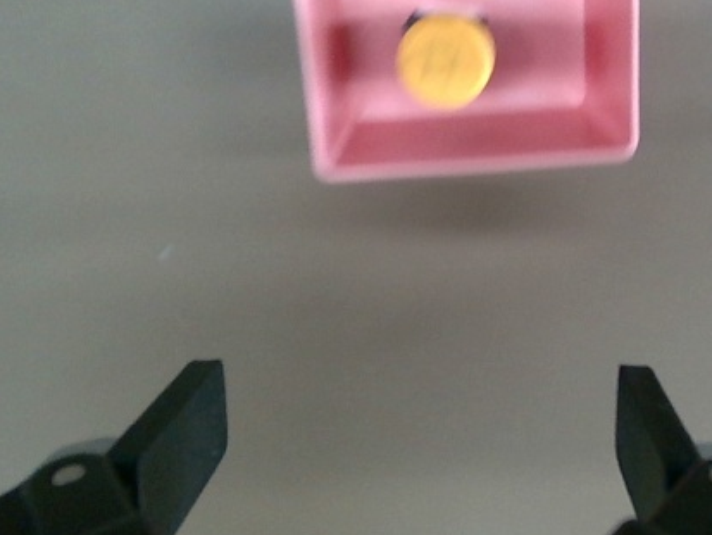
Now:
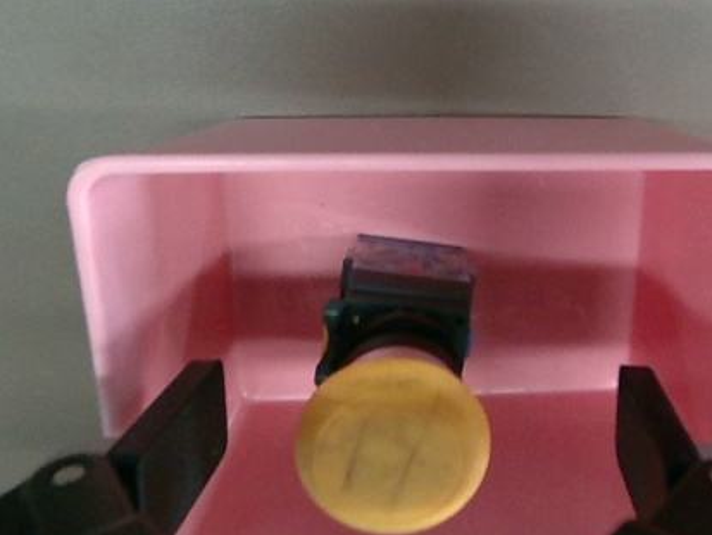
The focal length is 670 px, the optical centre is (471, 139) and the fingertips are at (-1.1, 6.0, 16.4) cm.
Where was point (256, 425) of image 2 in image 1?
[365, 128]
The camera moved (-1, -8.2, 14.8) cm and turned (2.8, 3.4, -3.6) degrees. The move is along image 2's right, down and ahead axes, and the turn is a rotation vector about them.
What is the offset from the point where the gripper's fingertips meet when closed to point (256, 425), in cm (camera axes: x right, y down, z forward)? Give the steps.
In image 1: (365, 128)
Lens distortion: small
With the camera's turn undone = (365, 128) rotated by (-2.8, -3.4, 3.6) degrees = (324, 153)
Parallax in y = 153 - 425 = -272 px
Pixels from centre = 153 - 139 = 14 px
Depth = (focal length * move down - pixels from centre * move ahead) / parallax = (670 * (-8.2) - 14 * 14.8) / (-272) = (-5494 - 207.2) / (-272) = -5701.2 / (-272) = 21.0 cm
Right of the camera = (x - centre x) * depth / focal length = (256 - 471) * 21.0 / 670 = -6.7 cm
Down from the camera = (y - centre y) * depth / focal length = (425 - 139) * 21.0 / 670 = 9.0 cm
From the fingertips = (right, down, depth) - fingertips = (-6.7, 9.0, 21.0) - (-1.1, 6.0, 16.4) = (-5.6, 3.0, 4.6) cm
Between the fingers? no
